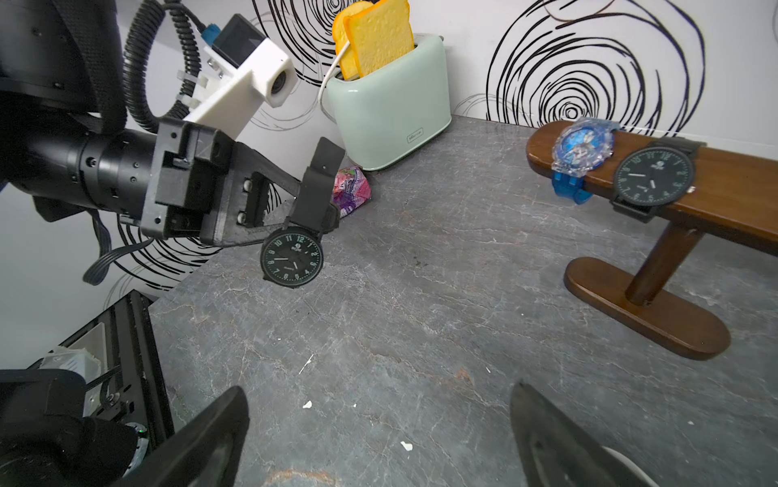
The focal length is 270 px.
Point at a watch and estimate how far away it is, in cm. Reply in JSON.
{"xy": [584, 141], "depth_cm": 21.0}
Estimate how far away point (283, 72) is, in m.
0.196
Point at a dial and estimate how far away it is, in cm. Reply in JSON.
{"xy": [655, 175], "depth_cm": 18.4}
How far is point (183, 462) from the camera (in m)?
0.066
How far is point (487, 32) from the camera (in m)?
0.509
